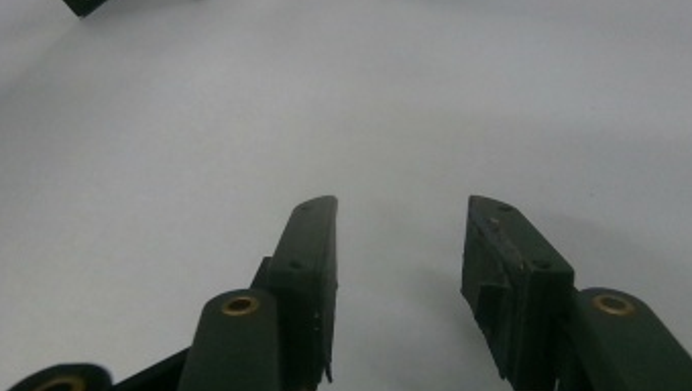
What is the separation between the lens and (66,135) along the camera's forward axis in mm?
227

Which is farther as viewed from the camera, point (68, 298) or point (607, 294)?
point (68, 298)

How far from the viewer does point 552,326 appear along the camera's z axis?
0.070 meters

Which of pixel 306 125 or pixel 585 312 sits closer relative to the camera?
pixel 585 312

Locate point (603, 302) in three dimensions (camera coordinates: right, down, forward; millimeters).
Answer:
(40, 17, 67)

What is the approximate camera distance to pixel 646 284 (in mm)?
109

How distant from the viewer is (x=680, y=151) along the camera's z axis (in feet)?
0.410

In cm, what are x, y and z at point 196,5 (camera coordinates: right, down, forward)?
(-8.7, -11.1, 26.2)

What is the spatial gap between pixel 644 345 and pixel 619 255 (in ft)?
0.216

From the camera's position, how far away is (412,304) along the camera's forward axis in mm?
125

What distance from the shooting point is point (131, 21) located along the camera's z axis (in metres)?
0.274

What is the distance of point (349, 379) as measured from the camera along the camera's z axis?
4.69 inches

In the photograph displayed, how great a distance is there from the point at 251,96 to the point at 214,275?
8.6 cm

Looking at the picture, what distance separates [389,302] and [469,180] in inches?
1.85

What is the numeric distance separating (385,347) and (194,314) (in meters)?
0.065

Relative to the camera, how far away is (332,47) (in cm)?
20.0

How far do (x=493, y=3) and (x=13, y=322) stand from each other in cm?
22.7

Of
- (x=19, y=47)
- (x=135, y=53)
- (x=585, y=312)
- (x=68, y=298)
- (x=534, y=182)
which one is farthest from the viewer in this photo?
(x=19, y=47)

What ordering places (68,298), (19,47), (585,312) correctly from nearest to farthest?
(585,312)
(68,298)
(19,47)

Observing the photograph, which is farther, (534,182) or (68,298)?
(68,298)

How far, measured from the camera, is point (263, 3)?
0.789ft

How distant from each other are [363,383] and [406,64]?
0.123 m

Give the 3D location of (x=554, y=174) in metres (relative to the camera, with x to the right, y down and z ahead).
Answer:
(0.064, -0.007, 0.134)
